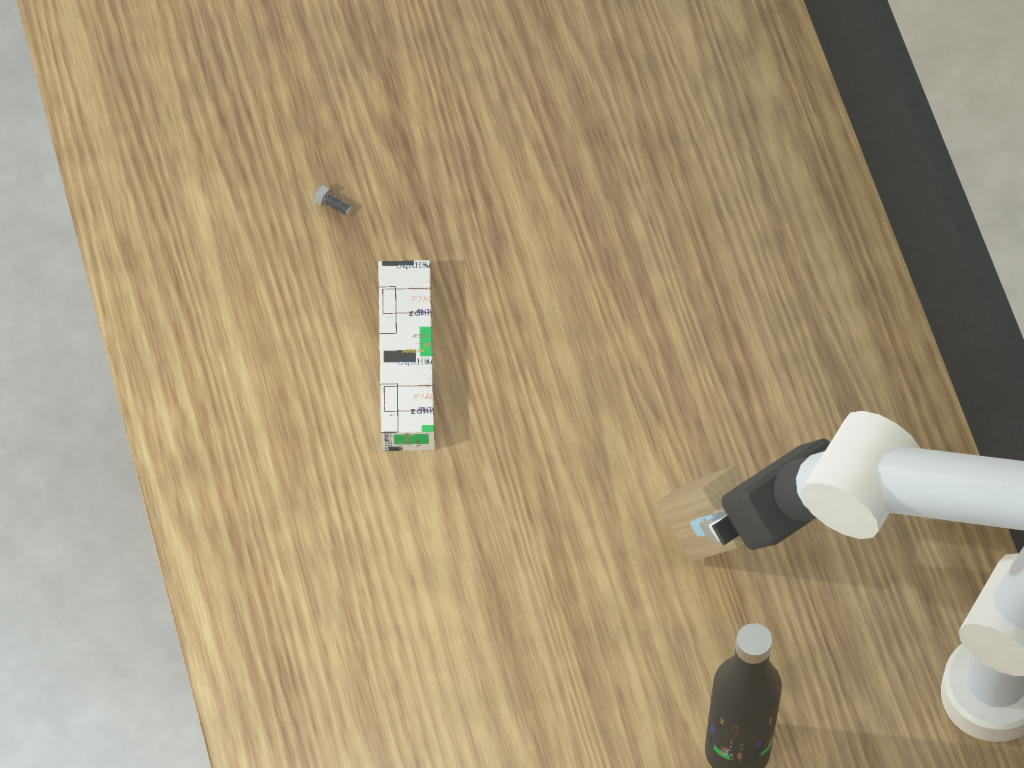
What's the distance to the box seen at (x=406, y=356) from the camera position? 3.36 m
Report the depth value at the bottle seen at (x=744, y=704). 3.06 m
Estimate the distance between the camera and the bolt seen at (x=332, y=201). 3.47 m
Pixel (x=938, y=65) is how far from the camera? 4.31 m
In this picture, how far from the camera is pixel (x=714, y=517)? 3.16 m
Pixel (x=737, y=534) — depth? 3.10 m
